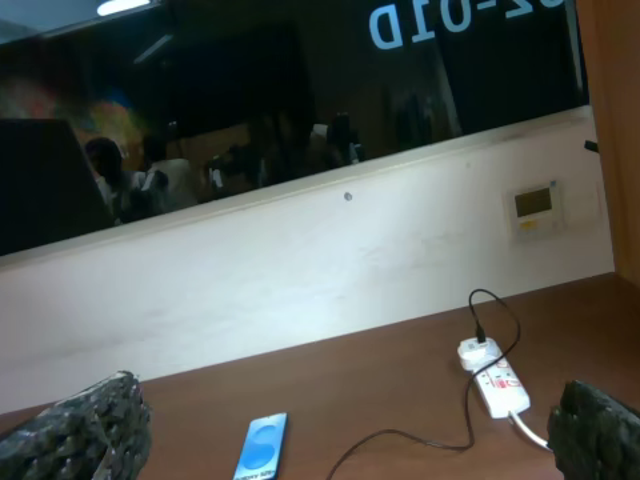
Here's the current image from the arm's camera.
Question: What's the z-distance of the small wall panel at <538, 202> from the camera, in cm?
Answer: 93.1 cm

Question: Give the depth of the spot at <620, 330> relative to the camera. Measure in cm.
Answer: 76.9 cm

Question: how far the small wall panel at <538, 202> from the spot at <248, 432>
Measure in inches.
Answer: 30.2 in

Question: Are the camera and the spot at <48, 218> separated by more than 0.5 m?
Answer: yes

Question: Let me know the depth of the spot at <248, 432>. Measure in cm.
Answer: 80.6 cm

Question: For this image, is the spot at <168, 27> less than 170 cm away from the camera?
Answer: yes

